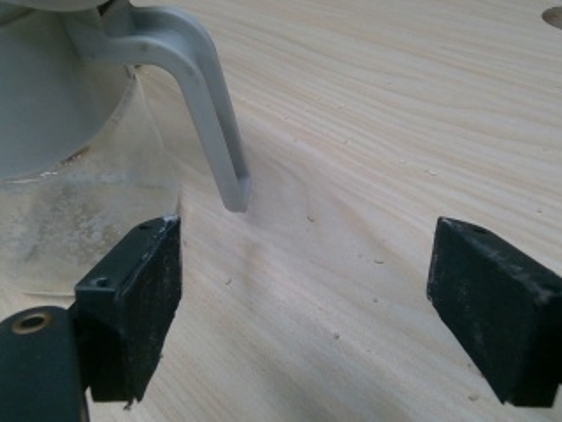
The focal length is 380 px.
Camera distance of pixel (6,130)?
0.093 m

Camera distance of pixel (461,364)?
0.128 m

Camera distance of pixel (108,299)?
0.063 m

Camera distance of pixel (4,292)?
0.156 m

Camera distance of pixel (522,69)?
0.245 m

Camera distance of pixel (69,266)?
0.139 m

